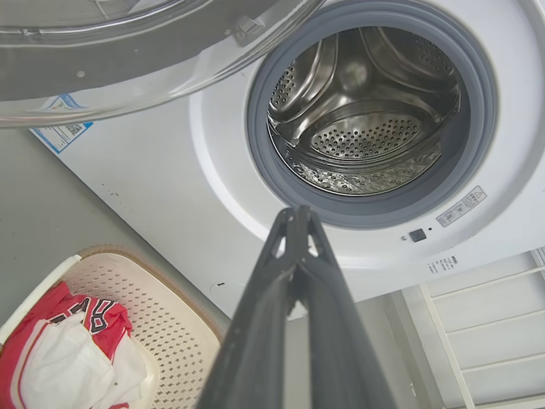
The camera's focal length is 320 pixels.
> Say whether pixel 116,402 sits closer to the lens than pixel 457,314 does. Write 1 for yes and 0 for no.
1
> Find the depth of pixel 505,162. A rough figure will do.
42 cm.
> Distance from pixel 269,62 to pixel 442,334? A rough figure will do.
171 cm.
